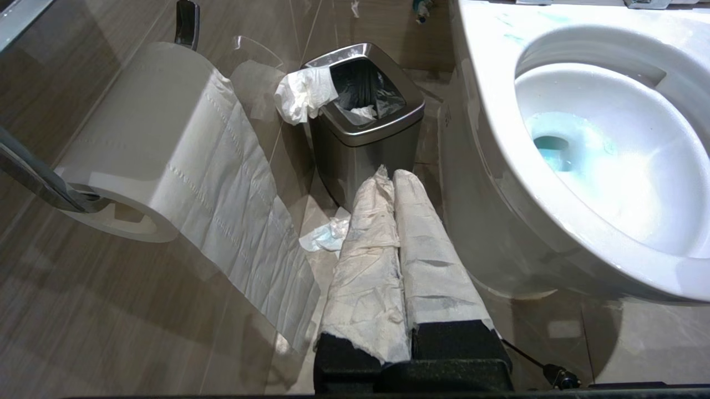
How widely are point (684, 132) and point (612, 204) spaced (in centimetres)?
14.1

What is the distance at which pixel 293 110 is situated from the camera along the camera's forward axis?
2.027 feet

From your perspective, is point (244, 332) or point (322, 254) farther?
point (322, 254)

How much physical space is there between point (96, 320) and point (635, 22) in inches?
30.40

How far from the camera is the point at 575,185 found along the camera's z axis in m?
0.605

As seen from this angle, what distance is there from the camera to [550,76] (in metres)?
0.601

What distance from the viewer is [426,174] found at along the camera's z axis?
0.927 metres

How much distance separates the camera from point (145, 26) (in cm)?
27.8

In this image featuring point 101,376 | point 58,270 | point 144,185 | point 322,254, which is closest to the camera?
point 144,185

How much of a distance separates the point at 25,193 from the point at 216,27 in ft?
0.847

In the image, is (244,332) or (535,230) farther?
(244,332)

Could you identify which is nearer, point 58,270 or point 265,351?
point 58,270

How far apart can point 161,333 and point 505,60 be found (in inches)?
21.37

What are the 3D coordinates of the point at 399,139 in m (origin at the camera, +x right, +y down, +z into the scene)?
(0.078, -0.124, 0.649)

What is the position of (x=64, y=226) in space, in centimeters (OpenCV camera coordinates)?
(-19.0, 1.1, 23.4)

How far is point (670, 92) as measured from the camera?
54.9cm

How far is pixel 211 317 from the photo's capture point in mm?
447

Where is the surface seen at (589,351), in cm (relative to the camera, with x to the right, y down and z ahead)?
(44.9, 27.4, 69.4)

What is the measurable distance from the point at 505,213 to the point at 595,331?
0.451 meters

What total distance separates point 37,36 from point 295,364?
653 mm

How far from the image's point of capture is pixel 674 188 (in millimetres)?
512

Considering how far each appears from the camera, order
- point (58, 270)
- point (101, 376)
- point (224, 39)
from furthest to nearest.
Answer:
1. point (224, 39)
2. point (101, 376)
3. point (58, 270)

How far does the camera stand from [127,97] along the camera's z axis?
0.198 meters
